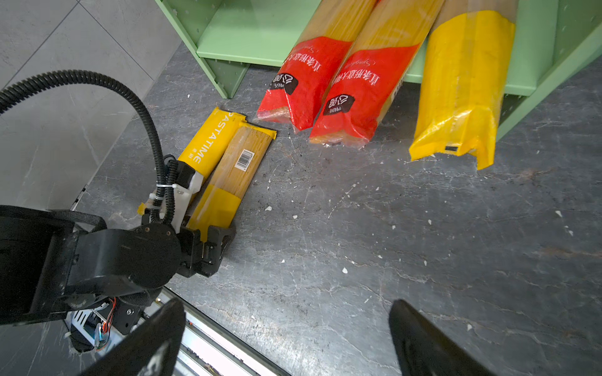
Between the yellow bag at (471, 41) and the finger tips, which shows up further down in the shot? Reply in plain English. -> The finger tips are further down in the shot.
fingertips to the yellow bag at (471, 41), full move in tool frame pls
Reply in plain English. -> To touch the yellow bag at (471, 41), the robot must shift its gripper 17.9 cm to the right, 11.6 cm up and 18.8 cm forward.
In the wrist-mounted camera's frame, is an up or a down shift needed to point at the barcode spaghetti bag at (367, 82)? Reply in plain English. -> In the camera picture, the jaws need to travel toward the barcode spaghetti bag at (367, 82) by going up.
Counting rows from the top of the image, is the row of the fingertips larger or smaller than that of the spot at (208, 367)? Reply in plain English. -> The row number is smaller for the fingertips.
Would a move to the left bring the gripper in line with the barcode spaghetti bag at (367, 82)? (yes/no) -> No
